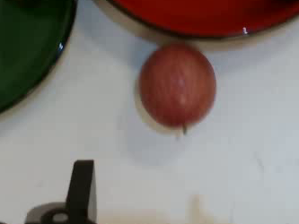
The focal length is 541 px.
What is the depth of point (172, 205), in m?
0.439
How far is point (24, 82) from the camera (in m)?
0.453
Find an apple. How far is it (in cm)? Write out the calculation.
Location: (177, 83)
Edges: (148, 57), (206, 114)
Size in pixels = sqrt((206 - 148)^2 + (114 - 57)^2) = 81 px
Physical size: about 6.2 cm
Distance from the camera = focal length * physical size / size in pixels = 541 * 6.2 / 81 = 41.4 cm
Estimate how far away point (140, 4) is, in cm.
46.4
